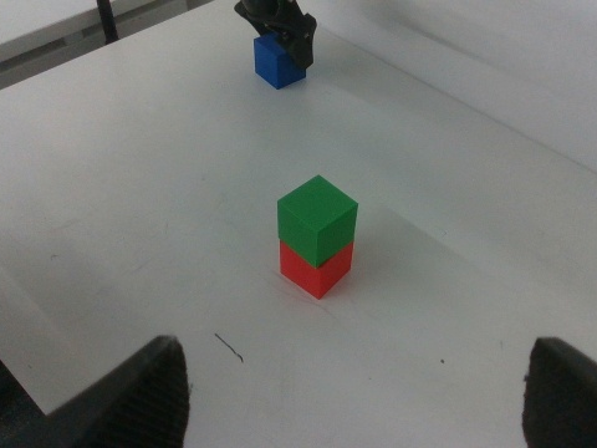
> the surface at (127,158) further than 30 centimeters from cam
Yes.
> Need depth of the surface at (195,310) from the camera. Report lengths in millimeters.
Approximately 536 millimeters.
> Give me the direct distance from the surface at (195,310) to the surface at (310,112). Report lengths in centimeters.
Approximately 30.7 centimeters.
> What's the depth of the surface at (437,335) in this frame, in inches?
Approximately 20.4 inches.
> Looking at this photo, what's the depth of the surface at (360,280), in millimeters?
Approximately 557 millimeters.
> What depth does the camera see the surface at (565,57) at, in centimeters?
Approximately 62.6 centimeters.
